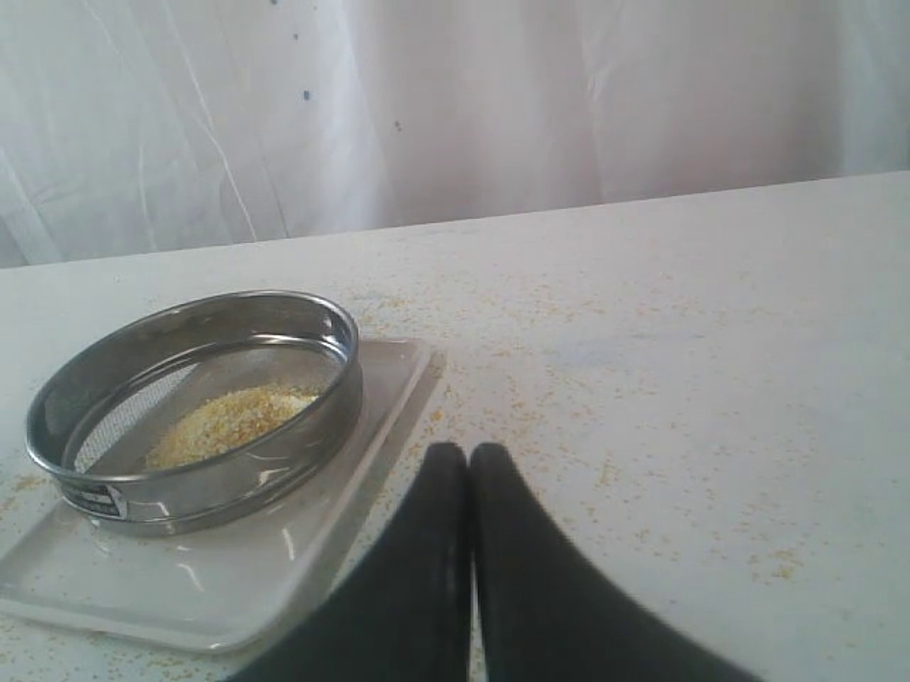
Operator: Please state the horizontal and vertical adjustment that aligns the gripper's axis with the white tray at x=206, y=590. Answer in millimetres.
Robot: left by 123 and down by 180
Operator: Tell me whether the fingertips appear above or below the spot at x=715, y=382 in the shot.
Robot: below
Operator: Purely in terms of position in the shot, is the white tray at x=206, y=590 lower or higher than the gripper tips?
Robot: lower
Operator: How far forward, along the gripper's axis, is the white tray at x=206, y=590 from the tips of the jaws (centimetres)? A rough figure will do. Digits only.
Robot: 18
